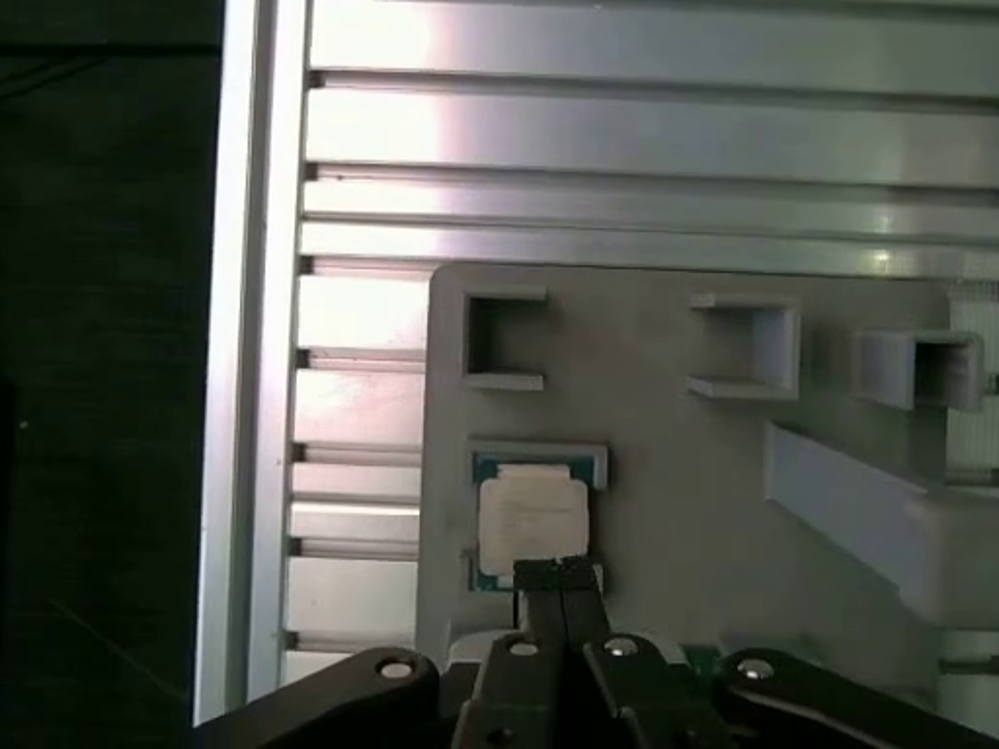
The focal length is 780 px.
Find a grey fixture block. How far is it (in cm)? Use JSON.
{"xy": [906, 369], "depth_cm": 28.4}
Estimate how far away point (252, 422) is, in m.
0.33
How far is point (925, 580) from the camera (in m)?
0.18
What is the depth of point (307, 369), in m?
0.33
